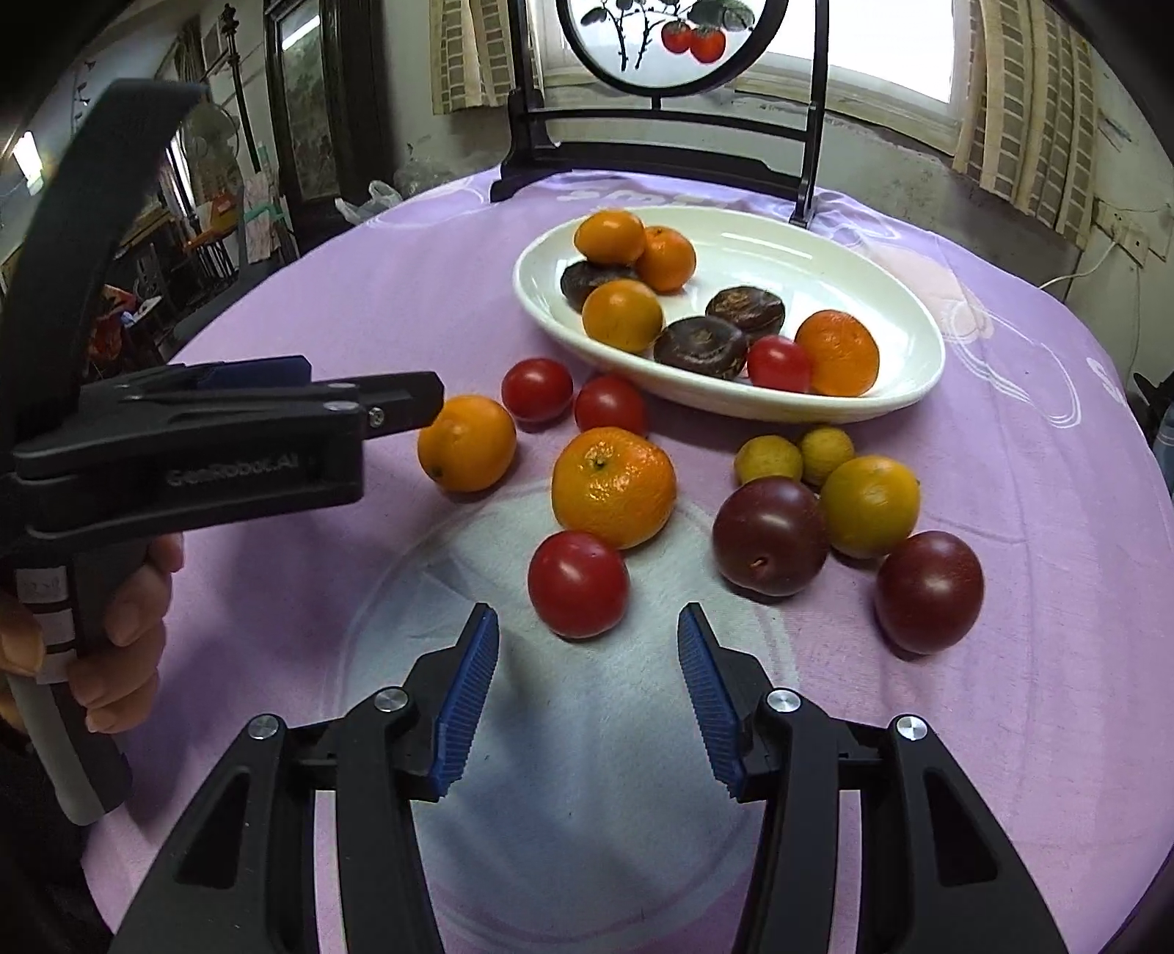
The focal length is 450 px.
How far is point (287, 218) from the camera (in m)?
1.219
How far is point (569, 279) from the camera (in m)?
0.228
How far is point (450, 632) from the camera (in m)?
0.142
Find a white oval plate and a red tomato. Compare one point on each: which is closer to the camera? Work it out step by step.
White oval plate: at (813, 273), depth ≈ 27.0 cm
Red tomato: at (577, 581), depth ≈ 12.6 cm
Depths: 12.6 < 27.0
Answer: red tomato
